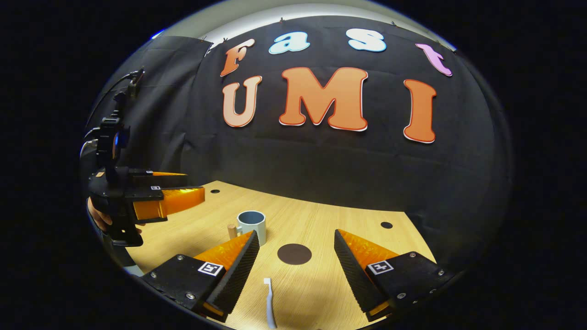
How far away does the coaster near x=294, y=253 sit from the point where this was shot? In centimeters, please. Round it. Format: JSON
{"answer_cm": 32}
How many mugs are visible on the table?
There is one mug on the table.
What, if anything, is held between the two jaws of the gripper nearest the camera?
The gripper is not holding anything between its jaws.
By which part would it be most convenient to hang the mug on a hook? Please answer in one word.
Handle
